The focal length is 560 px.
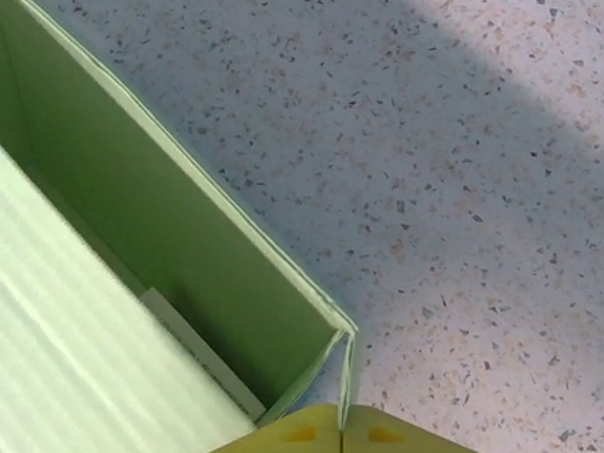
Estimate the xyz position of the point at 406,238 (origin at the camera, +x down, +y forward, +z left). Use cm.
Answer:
(0.4, 20.5, -3.9)

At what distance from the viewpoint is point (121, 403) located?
0.106 m

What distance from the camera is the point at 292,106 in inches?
8.67

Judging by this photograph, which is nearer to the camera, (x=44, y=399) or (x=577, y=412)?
(x=44, y=399)

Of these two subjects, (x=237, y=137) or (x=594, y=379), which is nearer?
(x=594, y=379)

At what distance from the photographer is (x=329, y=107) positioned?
0.714ft

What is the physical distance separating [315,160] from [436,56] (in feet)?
0.205

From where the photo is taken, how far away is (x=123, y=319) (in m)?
0.109

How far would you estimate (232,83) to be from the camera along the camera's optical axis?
226mm

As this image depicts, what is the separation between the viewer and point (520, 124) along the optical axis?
20.5 cm

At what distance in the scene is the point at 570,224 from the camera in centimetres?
19.7

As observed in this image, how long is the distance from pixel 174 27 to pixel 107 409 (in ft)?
0.567

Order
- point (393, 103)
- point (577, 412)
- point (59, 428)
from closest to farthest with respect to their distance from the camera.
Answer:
point (59, 428)
point (577, 412)
point (393, 103)

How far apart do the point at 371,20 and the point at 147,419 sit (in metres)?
0.175

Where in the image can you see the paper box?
(3, 309)

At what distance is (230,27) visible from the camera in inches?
9.05

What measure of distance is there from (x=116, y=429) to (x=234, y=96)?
0.149 m

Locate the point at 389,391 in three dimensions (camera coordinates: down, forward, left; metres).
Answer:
(0.059, 0.197, -0.031)
